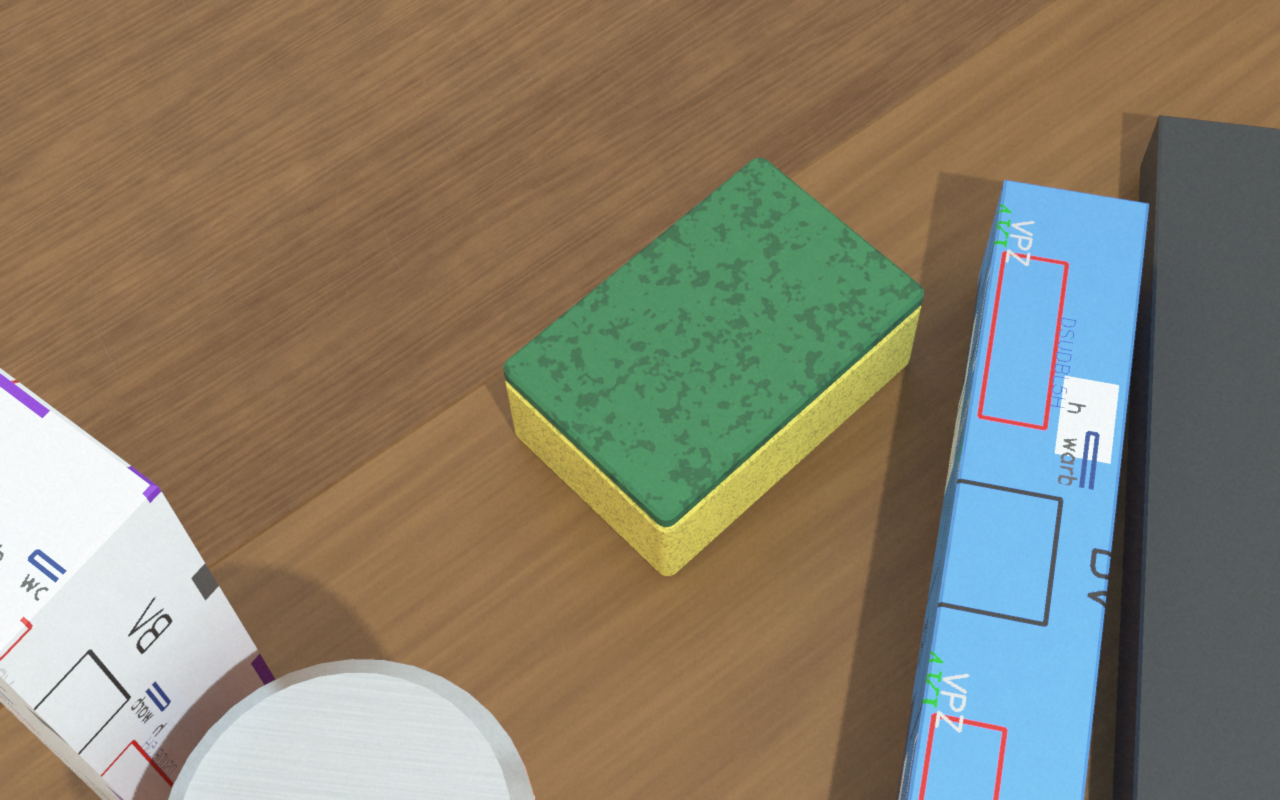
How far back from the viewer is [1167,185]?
0.48 m

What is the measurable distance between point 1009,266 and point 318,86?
3.911 ft

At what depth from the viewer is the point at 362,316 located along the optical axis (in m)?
1.45

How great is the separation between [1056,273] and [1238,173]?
0.07 metres

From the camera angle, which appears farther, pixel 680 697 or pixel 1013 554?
pixel 680 697

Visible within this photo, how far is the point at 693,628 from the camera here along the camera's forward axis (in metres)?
0.45

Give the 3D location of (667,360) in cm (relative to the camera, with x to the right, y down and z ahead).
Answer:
(0.7, -1.0, 44.8)

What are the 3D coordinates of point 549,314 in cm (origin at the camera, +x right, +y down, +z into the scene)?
(-7.2, -6.8, 144.2)

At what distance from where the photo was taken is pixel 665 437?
0.44 metres

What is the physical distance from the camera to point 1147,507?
43.9cm

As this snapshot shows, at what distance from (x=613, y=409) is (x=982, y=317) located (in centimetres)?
9.3

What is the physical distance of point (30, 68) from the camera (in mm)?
1573

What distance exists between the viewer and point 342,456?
1.39m

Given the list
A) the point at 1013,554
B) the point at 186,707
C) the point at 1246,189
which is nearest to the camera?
the point at 186,707

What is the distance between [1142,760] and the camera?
40.9cm

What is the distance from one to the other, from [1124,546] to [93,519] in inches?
10.76

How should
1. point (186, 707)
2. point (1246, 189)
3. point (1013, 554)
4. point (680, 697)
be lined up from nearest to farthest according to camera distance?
1. point (186, 707)
2. point (1013, 554)
3. point (680, 697)
4. point (1246, 189)

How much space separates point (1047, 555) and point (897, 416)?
8.1cm

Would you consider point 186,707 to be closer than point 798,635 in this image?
Yes

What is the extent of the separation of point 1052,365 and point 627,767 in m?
0.14

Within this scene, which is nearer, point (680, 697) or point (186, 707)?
point (186, 707)

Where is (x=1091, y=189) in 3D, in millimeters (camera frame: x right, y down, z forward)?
(128, -60, 513)

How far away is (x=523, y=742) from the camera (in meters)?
0.44
